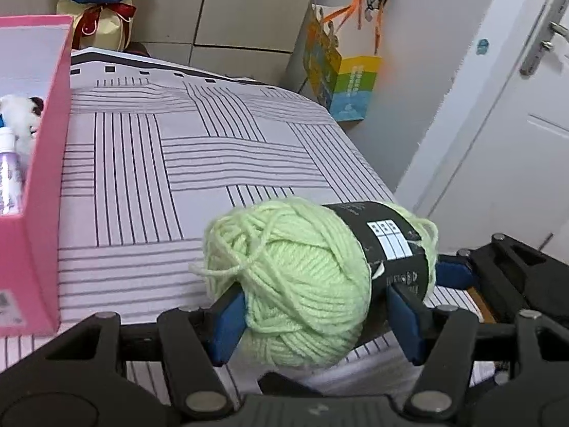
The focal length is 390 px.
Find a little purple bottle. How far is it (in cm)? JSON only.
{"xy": [7, 179], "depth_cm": 19.3}
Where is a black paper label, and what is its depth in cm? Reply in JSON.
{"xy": [395, 255], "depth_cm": 16.2}
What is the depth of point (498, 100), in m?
0.787
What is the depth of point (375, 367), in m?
0.271
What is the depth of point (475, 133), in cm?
83.3
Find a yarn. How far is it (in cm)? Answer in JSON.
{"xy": [299, 265], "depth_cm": 13.6}
